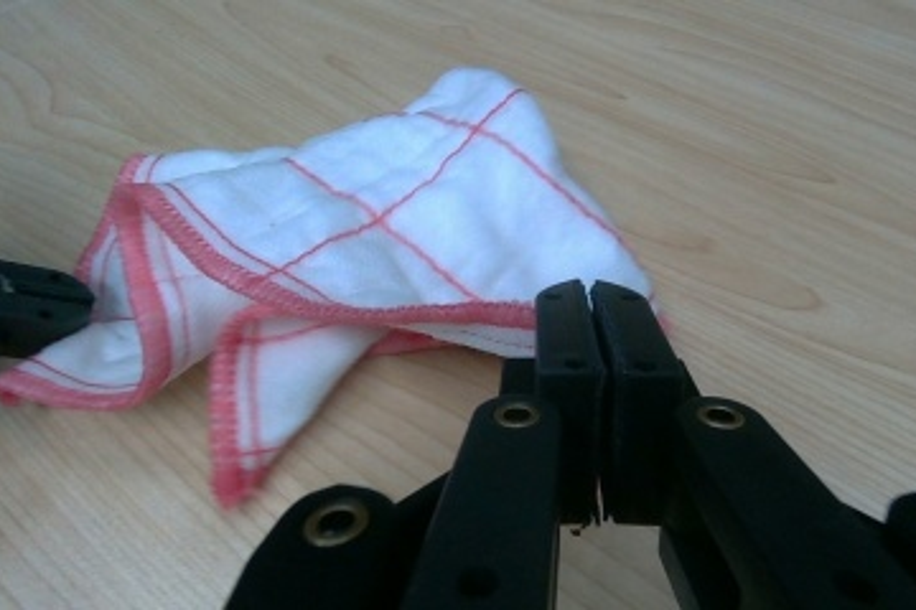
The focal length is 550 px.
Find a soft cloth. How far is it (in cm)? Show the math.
Location: (375, 240)
Edge pixels: (43, 402), (553, 143)
Size in pixels = √((553 - 43)² + (402 - 143)²) = 572 px
Actual size ≈ 17.3 cm
Depth = focal length × actual size / size in pixels = 550 × 17.3 / 572 = 16.6 cm
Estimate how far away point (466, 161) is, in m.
0.190
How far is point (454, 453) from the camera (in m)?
0.161
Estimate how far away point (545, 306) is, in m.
0.102
